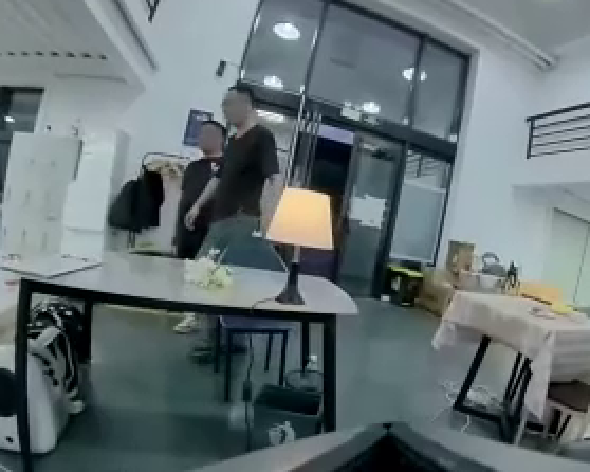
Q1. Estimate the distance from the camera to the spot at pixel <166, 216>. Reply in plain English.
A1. 3.93 meters, roughly.

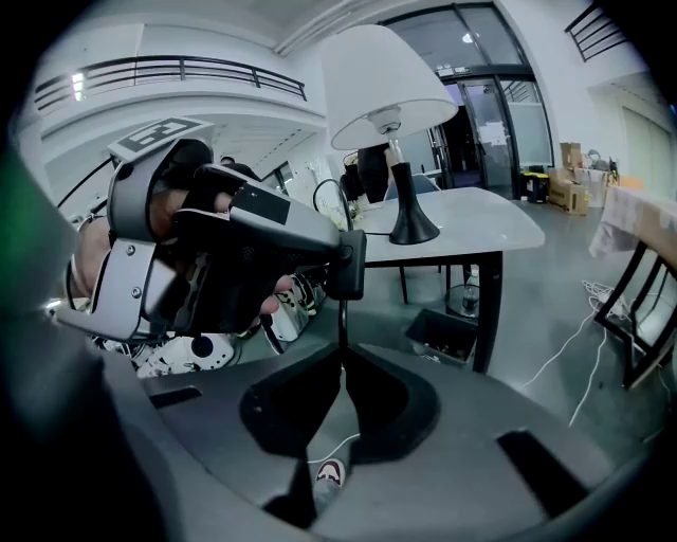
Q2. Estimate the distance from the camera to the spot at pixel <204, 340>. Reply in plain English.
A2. 0.97 meters, roughly.

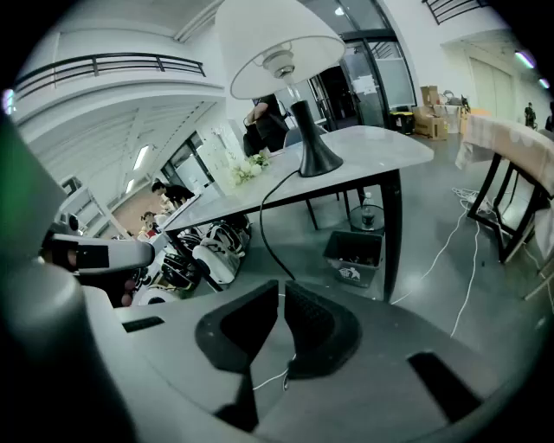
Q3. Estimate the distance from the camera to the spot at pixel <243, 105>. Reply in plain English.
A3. 2.56 meters, roughly.

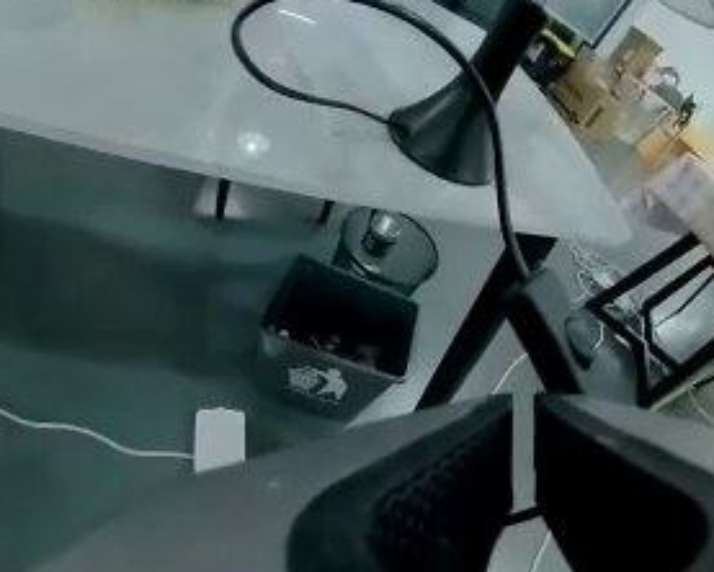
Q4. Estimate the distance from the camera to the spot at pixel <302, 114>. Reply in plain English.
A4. 0.26 meters, roughly.

